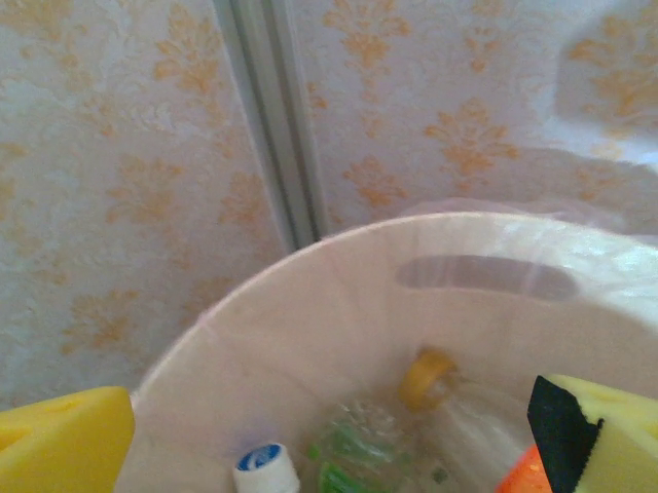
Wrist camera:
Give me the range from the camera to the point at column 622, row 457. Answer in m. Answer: Around 0.064 m
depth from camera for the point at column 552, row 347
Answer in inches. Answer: Around 8.7 in
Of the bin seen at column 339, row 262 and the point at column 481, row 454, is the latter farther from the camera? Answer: Yep
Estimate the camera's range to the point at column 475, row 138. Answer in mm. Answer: Around 245 mm
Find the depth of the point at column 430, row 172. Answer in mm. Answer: Around 284 mm
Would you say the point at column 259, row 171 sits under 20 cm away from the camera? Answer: Nope
